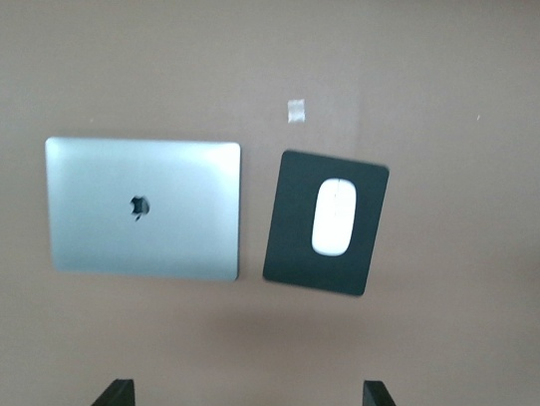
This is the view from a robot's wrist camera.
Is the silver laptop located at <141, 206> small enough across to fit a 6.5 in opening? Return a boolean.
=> false
